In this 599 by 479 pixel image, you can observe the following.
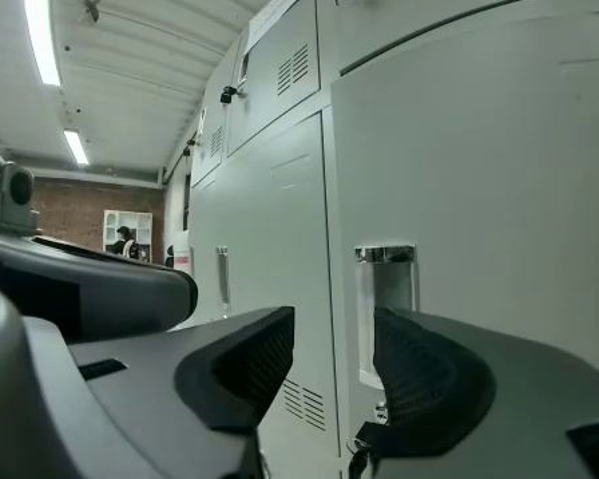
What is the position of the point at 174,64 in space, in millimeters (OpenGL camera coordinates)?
(-1306, 1617, -1404)

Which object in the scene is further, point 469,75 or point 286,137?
point 286,137

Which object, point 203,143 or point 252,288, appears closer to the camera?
point 252,288

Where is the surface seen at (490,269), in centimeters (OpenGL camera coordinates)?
(11.0, -2.2, -8.9)

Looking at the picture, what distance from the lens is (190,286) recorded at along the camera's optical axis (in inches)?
3.43

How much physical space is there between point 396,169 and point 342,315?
0.13 metres

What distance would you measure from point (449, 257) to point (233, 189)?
33.2 cm

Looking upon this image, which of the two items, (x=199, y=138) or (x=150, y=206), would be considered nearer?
(x=199, y=138)

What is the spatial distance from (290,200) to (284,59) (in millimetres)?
237

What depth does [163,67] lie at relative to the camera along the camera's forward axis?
4.624ft

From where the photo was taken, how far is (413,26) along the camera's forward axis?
0.10 meters

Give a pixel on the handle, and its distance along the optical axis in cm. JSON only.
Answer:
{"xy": [387, 256], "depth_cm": 13.0}

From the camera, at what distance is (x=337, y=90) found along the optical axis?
0.555 ft

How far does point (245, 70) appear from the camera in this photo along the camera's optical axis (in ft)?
1.16

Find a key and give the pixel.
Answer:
(358, 458)

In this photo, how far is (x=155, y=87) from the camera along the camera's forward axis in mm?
1664

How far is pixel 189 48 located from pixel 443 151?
2271mm

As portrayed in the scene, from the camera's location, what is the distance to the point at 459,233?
0.335 ft

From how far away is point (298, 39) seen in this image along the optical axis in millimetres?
219
